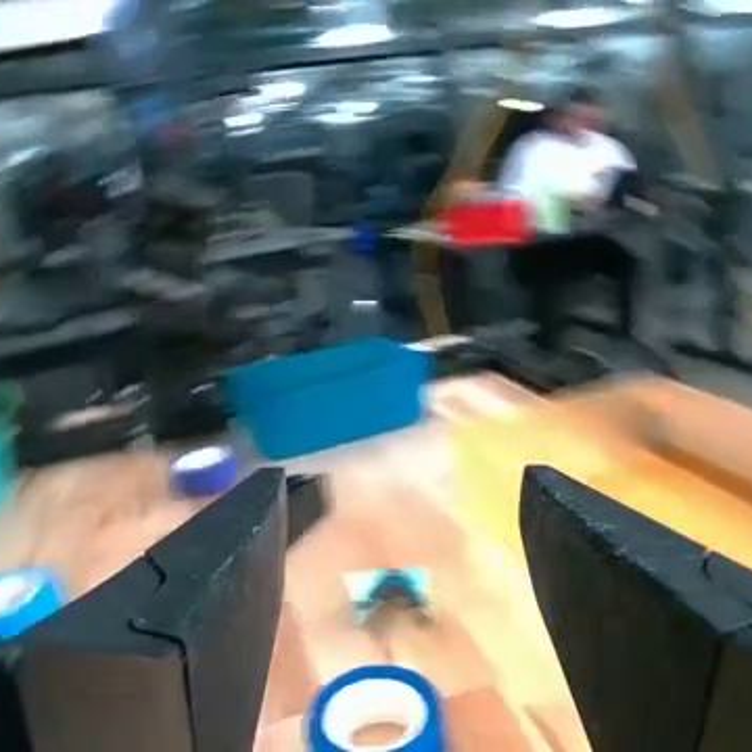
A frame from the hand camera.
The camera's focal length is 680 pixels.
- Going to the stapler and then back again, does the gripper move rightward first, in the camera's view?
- No.
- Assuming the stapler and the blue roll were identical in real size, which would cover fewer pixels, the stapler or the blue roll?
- The stapler.
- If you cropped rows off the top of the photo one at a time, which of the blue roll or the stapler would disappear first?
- The stapler.
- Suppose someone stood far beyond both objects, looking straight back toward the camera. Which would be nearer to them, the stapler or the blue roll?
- The stapler.
